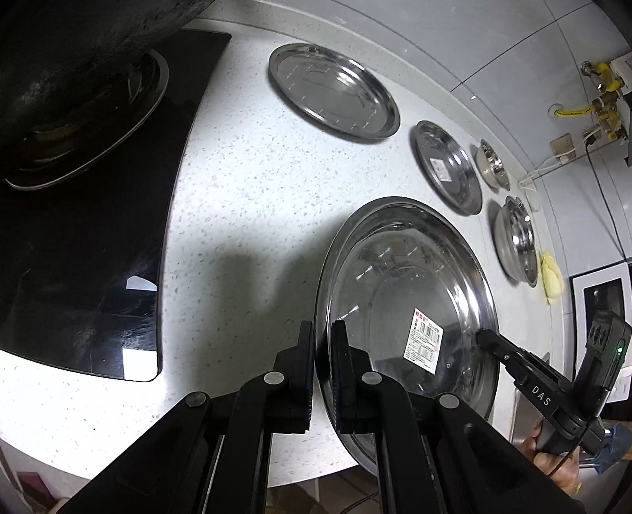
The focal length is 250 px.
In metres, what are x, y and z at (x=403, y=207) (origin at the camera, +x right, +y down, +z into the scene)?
(0.071, -0.040, 0.196)

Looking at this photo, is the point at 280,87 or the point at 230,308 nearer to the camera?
the point at 230,308

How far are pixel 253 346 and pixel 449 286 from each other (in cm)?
19.4

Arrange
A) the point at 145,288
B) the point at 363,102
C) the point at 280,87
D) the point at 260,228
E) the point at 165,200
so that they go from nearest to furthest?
the point at 145,288, the point at 165,200, the point at 260,228, the point at 280,87, the point at 363,102

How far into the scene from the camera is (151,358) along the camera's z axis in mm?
149

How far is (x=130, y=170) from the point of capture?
0.170m

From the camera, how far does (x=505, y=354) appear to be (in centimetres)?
18.2

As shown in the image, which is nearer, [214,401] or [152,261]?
[214,401]

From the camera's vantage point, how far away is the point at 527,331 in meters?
0.482

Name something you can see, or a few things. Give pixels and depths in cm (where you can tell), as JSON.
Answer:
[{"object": "white barcode label", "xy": [424, 341], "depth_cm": 20.2}, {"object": "black cooktop", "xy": [84, 234]}, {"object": "labelled steel plate", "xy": [447, 166], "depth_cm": 42.2}, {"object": "plain steel plate", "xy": [332, 91], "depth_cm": 32.0}, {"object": "big steel bowl", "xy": [517, 238], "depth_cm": 46.3}]

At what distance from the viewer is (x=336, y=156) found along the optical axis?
287 millimetres

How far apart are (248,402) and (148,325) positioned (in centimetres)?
13.8

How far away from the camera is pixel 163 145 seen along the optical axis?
0.614 ft

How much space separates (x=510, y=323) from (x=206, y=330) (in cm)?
57.5

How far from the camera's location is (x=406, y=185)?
0.336 metres

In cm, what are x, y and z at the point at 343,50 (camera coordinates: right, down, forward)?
(4.6, -37.3, 34.3)

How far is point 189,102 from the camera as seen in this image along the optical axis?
20.5 cm

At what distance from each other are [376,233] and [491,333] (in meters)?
0.165
